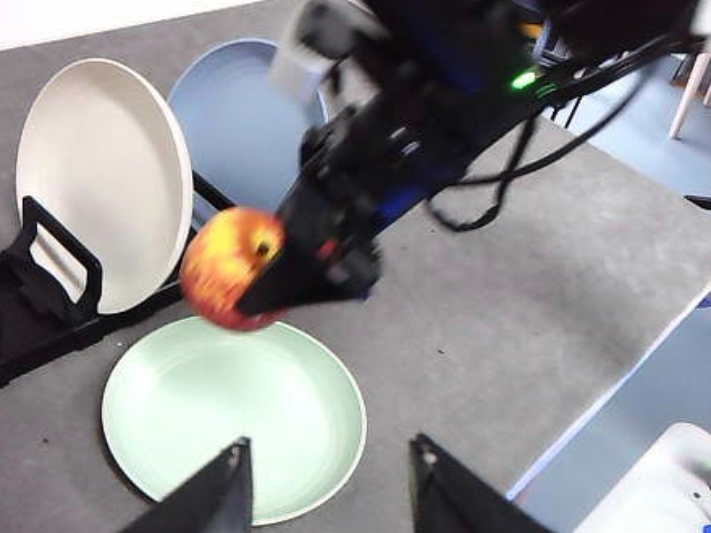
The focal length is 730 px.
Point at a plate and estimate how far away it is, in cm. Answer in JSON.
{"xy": [235, 417], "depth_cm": 58.1}
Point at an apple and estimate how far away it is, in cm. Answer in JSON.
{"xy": [231, 267], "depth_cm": 42.6}
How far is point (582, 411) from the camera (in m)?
0.665
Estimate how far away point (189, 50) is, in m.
0.996
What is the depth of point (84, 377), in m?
0.583
